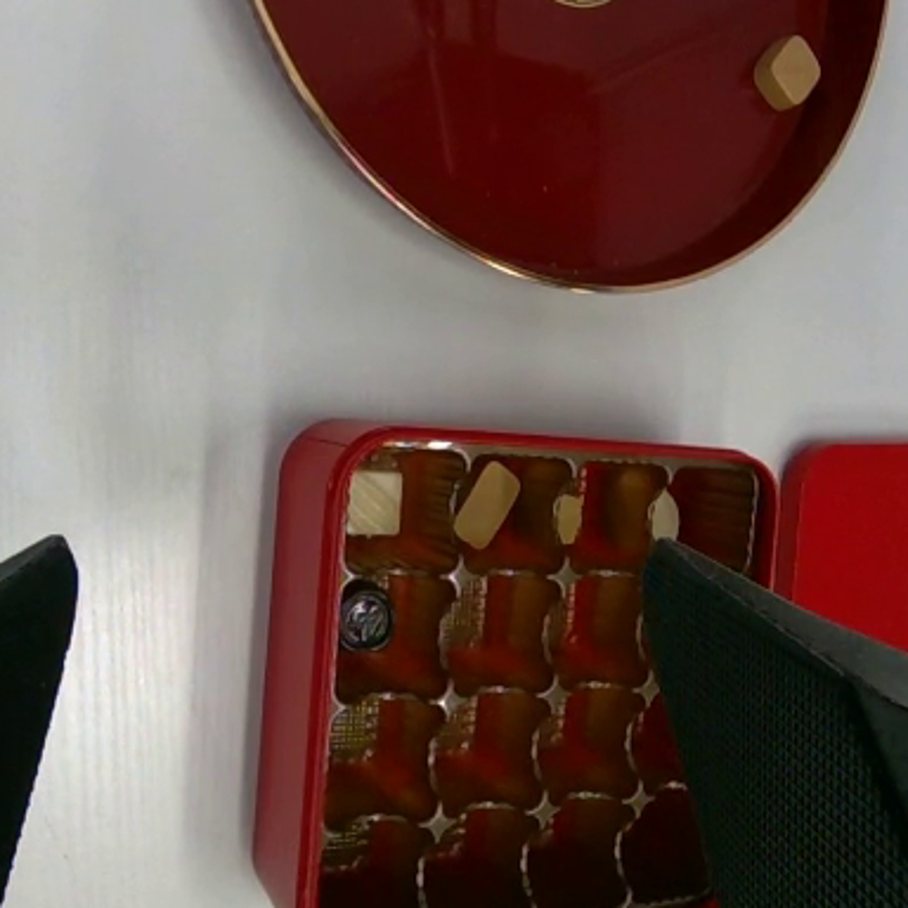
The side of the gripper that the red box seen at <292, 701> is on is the left.
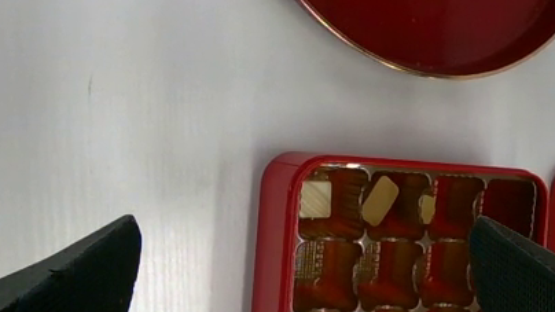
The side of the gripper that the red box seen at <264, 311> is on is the left.
